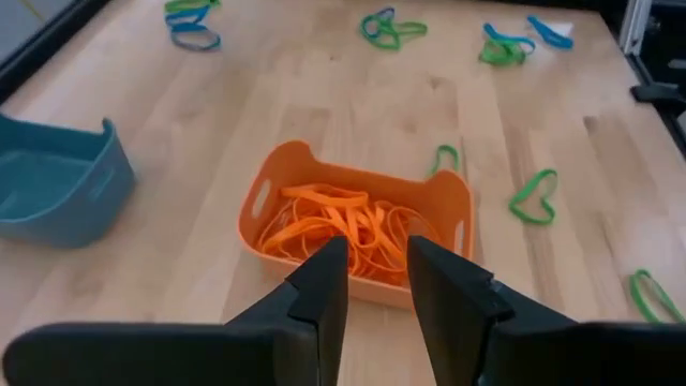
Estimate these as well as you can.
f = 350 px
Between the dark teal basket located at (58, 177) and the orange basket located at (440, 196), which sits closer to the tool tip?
From the fingertips, the nearer of the dark teal basket located at (58, 177) and the orange basket located at (440, 196) is the orange basket.

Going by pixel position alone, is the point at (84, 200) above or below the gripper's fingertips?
The point at (84, 200) appears above the gripper's fingertips in the photo.

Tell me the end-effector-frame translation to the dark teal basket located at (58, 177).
In the end effector's frame, the offset from the fingertips to the dark teal basket located at (58, 177) is 27.2 cm left, 3.5 cm down and 20.2 cm forward.

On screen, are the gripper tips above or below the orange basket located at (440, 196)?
The gripper tips appear below the orange basket located at (440, 196) in the camera image.

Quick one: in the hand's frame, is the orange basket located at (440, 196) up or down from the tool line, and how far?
The up/down offset of the orange basket located at (440, 196) from the tool axis, in the gripper's own frame, is 3.8 cm down.

